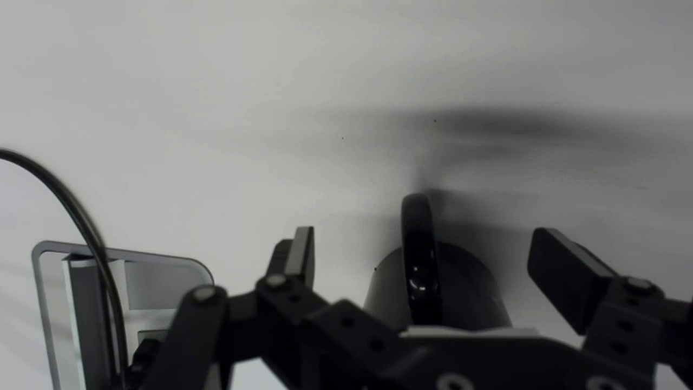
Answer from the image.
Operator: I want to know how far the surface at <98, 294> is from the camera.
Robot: around 32.3cm
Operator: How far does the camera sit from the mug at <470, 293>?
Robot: around 20.0cm
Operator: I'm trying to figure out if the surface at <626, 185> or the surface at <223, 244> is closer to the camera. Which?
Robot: the surface at <626, 185>
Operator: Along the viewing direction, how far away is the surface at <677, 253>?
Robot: around 22.9cm
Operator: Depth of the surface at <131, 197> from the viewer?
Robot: around 29.1cm
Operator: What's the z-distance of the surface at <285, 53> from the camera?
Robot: around 24.5cm
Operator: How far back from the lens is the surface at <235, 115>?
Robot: around 26.1cm
